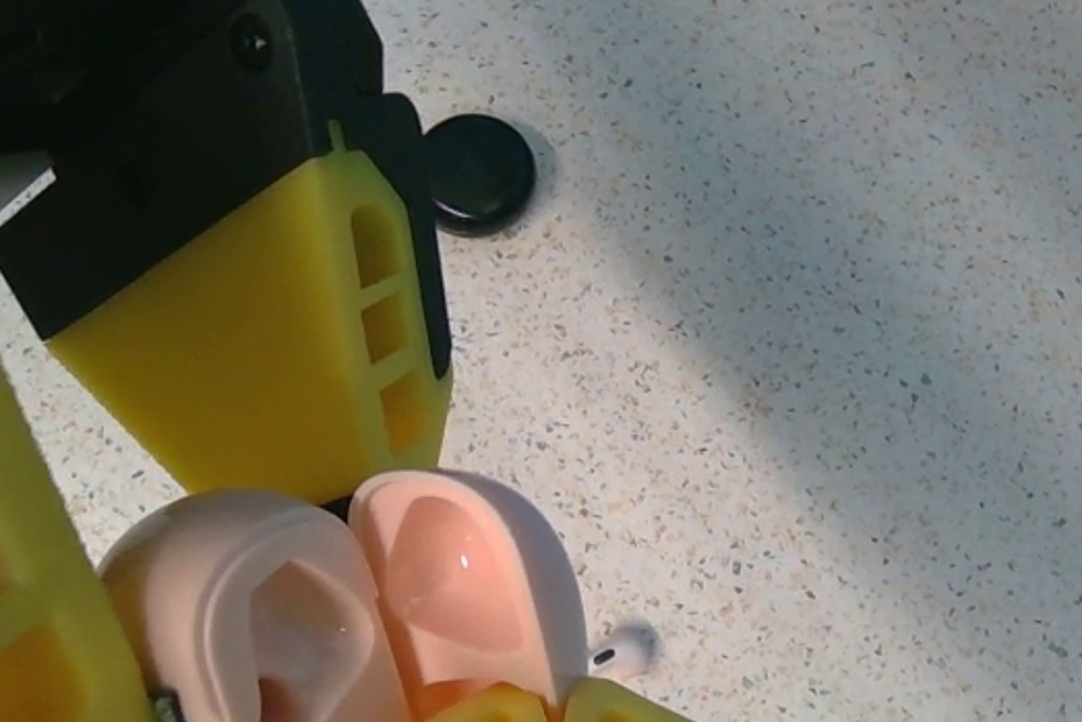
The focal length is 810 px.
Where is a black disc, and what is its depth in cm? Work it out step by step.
Location: (483, 162)
Opposite edges: (474, 115), (491, 232)
Span in the image = √((491 - 474)² + (232 - 115)²) = 118 px
True span ≈ 4.6 cm
Depth = focal length · true span / span in the image = 810 · 4.6 / 118 = 31.6 cm
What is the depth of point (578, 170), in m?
0.327
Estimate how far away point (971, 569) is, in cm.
29.7
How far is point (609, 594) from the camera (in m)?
0.290
